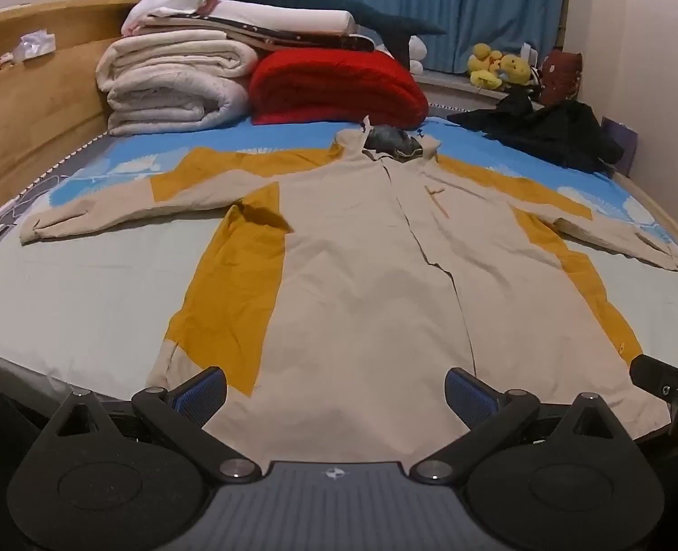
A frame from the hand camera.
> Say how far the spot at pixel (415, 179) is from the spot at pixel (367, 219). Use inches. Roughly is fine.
8 in.
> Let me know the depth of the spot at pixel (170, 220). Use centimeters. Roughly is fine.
53 cm.
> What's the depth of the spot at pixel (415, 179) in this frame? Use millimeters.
673 mm.
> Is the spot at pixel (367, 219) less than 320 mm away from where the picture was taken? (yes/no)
No.
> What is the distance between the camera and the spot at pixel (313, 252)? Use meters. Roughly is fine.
0.44 m.
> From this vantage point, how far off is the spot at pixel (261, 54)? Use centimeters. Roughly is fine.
96 cm.
